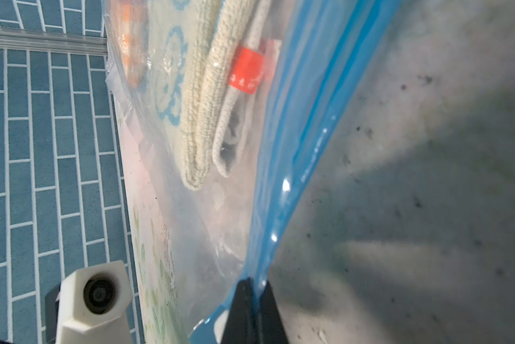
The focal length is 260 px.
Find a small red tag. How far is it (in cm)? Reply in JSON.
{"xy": [245, 77], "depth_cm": 11.5}
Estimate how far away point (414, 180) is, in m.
0.072
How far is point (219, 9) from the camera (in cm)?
11.2
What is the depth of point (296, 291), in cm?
11.8
